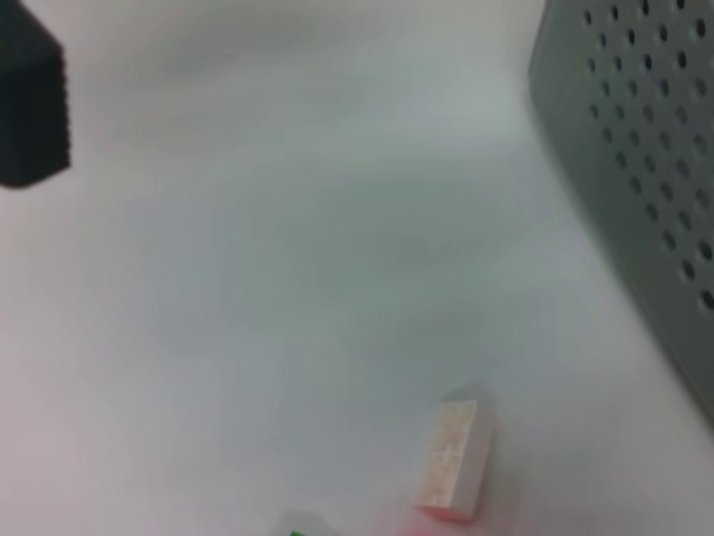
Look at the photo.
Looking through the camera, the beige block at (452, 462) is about one hundred ninety-five millimetres away.
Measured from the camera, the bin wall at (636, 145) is one hundred ninety-seven millimetres away.
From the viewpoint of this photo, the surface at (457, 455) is one hundred ninety-three millimetres away.
